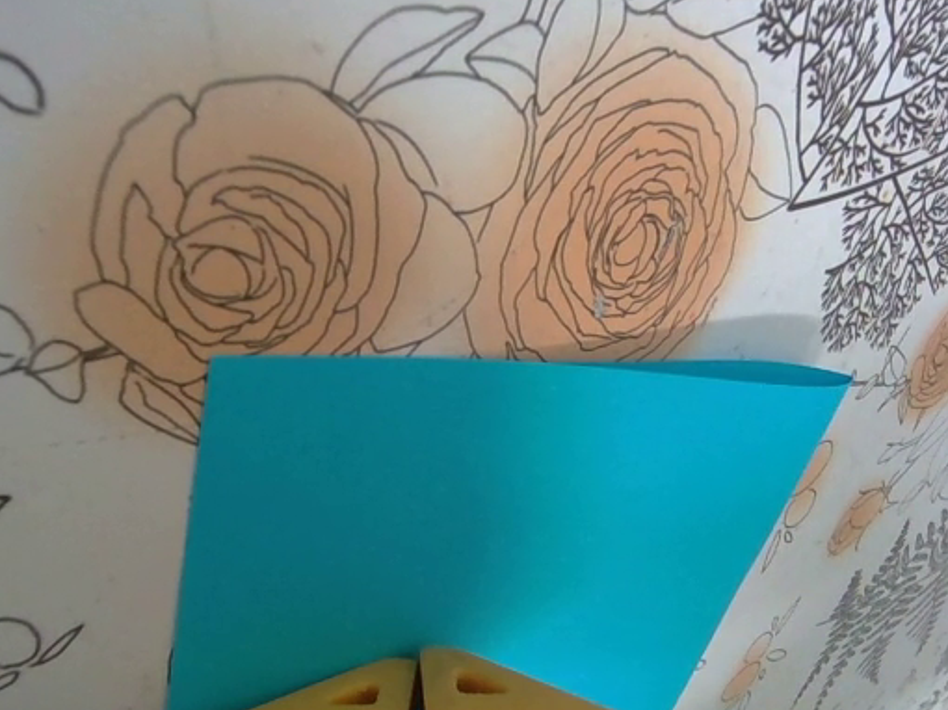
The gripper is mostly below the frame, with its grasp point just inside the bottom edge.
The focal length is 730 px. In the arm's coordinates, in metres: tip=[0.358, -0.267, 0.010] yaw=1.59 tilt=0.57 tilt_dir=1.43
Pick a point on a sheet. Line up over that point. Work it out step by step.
Sheet: pixel (482, 526)
Going straight down, the gripper lands at: (411, 681)
Offset right in the picture ≈ 0.009 m
Offset up in the picture ≈ 0.023 m
Picture right, in the arm's axes = (cos(yaw), sin(yaw)) = (cos(1.59), sin(1.59)) = (-0.019, 1.000)
Picture up, in the arm's axes = (-sin(yaw), cos(yaw)) = (-1.000, -0.019)
Move = offset right · picture right + offset up · picture up = 0.009 · (-0.019, 1.000) + 0.023 · (-1.000, -0.019) = (-0.023, 0.009) m
New position = tip + move = (0.358, -0.267) + (-0.023, 0.009) = (0.335, -0.258) m
Length of the move = √((-0.023)² + 0.009²) = 0.025 m
Lined up before moving (within 0.02 m)? 0.025 ≥ 0.02, so no
